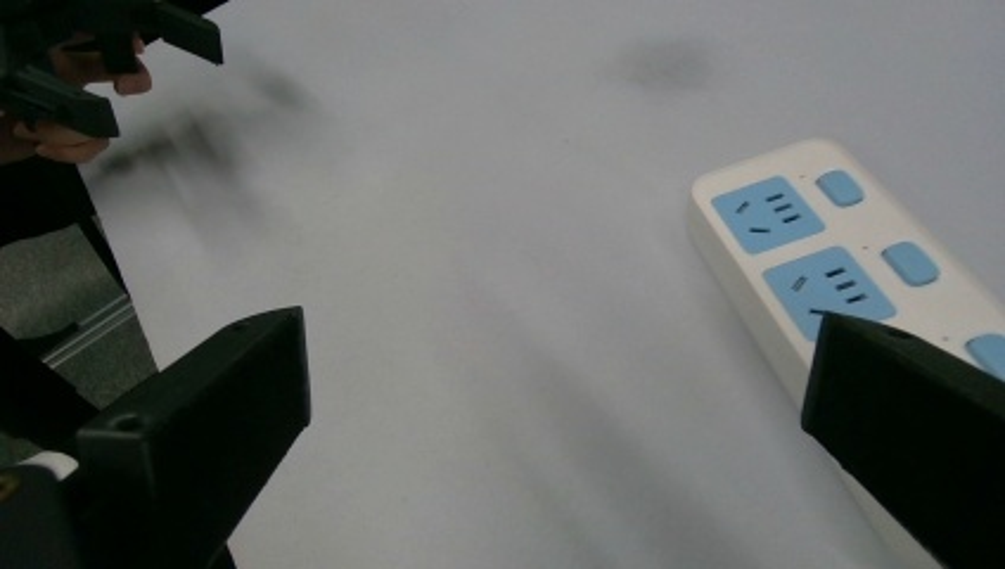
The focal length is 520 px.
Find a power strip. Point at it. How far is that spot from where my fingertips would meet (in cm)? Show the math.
Where the fingertips would meet: pixel (542, 314), depth ~ 11.2 cm
Power strip: pixel (811, 243), depth ~ 20.4 cm
Ahead = object depth - fingertip depth = 20.4 - 11.2 = 9.2 cm
Right of the fingertips ~ 11.5 cm
Down from the fingertips ~ -2.3 cm
Total distance = sqrt(ahead**2 + right**2 + down**2) = sqrt(9.2**2 + 11.5**2 + (-2.3)**2) = 14.9 cm
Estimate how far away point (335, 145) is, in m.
0.35
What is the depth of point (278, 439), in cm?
8.2
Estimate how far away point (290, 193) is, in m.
0.34
